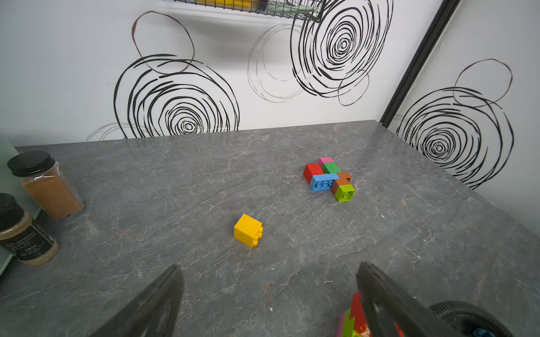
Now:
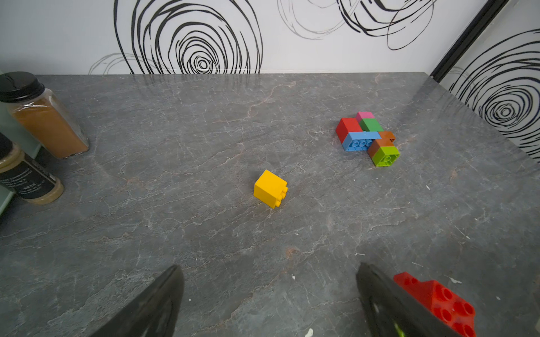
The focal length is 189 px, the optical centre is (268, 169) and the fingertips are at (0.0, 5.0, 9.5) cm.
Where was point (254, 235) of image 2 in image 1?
[235, 273]
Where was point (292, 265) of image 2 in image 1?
[269, 298]
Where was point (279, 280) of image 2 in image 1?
[258, 313]
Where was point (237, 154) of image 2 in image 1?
[219, 202]
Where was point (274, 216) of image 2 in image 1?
[253, 255]
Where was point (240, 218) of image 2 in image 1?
[222, 259]
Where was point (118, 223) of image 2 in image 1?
[109, 275]
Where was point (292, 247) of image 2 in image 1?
[269, 281]
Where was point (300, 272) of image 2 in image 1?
[276, 304]
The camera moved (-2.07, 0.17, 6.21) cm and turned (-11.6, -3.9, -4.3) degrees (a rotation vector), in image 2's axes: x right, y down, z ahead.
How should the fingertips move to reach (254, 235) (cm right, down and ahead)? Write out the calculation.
Match in image 1: (235, 273)
Lens distortion: small, but non-square pixels can throw off triangulation
Depth by eye ≈ 26.4 cm
Right of the camera ≈ -2.0 cm
Down from the camera ≈ 8.6 cm
From the fingertips = (right, down, depth) − fingertips = (-2.0, 8.6, 26.4) − (0.0, 5.0, 9.5) = (-2.0, 3.6, 16.9) cm
Between the fingers? no
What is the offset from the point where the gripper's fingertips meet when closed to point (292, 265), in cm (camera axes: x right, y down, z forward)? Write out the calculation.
Match in image 1: (269, 298)
Lens distortion: small
Without the rotation = (269, 298) rotated by (11.6, 3.9, 4.3) degrees = (274, 248)
Parallax in x = 274 − 292 = -18 px
Pixels from centre = 274 − 268 = 6 px
Depth = (focal length × move right − pixels from centre × move ahead) / parallax = (189 × (-2.07) − 6 × 6.21) / (-18) = (-391.23 − 37.26) / (-18) = -428.49 / (-18) = 23.8 cm
Right of the camera ≈ 3.0 cm
Down from the camera ≈ 11.4 cm
From the fingertips = (right, down, depth) − fingertips = (3.0, 11.4, 23.8) − (0.0, 5.0, 9.5) = (3.0, 6.4, 14.3) cm
Between the fingers? no
